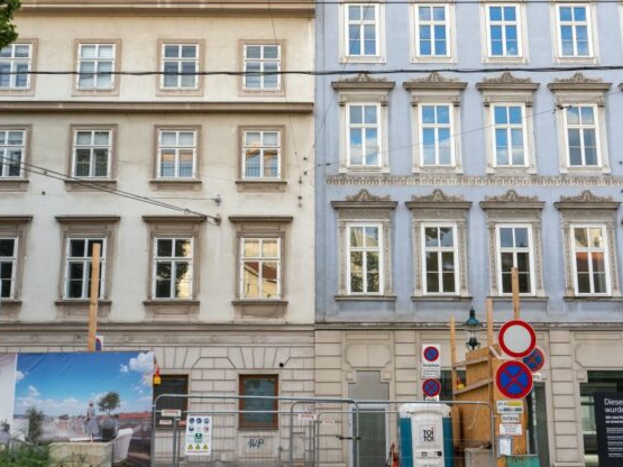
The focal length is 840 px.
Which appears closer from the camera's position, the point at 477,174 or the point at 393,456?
the point at 393,456

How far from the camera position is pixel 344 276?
24939mm

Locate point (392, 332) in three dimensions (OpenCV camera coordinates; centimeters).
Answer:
(234, 288, 2452)

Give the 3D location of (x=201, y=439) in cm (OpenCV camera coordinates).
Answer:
(-211, 396, 1632)

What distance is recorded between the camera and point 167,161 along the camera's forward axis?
25798 millimetres

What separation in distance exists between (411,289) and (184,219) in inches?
277

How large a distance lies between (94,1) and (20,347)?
35.5 ft

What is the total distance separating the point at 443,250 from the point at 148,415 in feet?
44.3

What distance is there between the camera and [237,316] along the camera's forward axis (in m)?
24.7

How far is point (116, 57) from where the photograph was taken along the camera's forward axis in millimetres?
26367

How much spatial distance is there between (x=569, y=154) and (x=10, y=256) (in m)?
17.1

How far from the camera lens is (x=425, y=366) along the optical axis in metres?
20.0

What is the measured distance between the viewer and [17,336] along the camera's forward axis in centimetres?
2465

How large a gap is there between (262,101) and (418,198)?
560 centimetres

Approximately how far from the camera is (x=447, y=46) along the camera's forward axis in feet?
86.6

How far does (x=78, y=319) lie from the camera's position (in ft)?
80.9

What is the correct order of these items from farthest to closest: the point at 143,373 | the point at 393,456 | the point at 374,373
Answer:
the point at 374,373
the point at 393,456
the point at 143,373

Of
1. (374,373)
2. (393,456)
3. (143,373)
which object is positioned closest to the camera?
(143,373)

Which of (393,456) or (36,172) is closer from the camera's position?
(393,456)

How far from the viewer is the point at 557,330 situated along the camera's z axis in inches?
964

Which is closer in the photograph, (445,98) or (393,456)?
(393,456)

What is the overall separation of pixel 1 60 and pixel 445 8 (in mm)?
14039

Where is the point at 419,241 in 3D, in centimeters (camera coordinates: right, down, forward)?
(321, 25, 2512)
